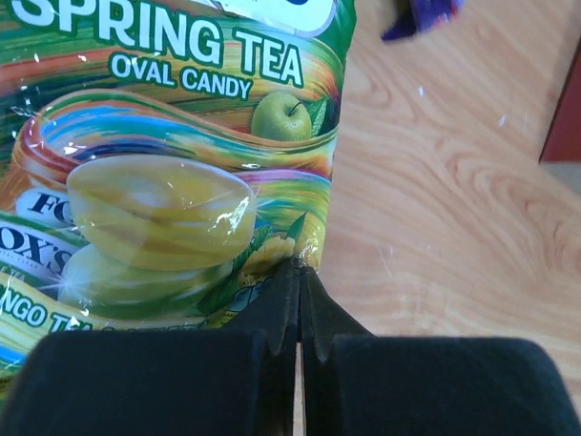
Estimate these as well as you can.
From where this photo was taken, how far away is the spot at column 148, row 256? (in m) A rough figure will do.
Answer:
0.11
What's the as-the-crow-flies distance from the spot at column 272, row 58 to the spot at column 558, row 364? (in m) A rough figure will do.
Answer:
0.30
What's the range from the camera to the spot at column 126, row 219? (in m) A rough figure will do.
Answer:
0.11
the spot at column 558, row 364 or the spot at column 116, row 191 nearer to camera
Answer:
spot at column 116, row 191
